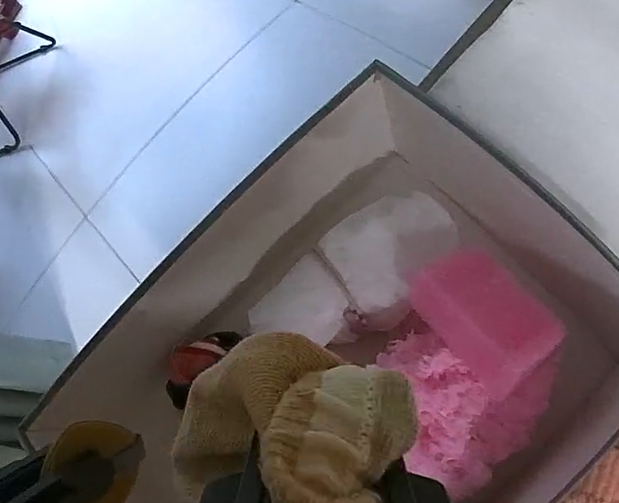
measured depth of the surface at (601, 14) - 328 millimeters
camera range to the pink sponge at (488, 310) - 212 millimeters
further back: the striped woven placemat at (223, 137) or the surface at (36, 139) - striped woven placemat not found
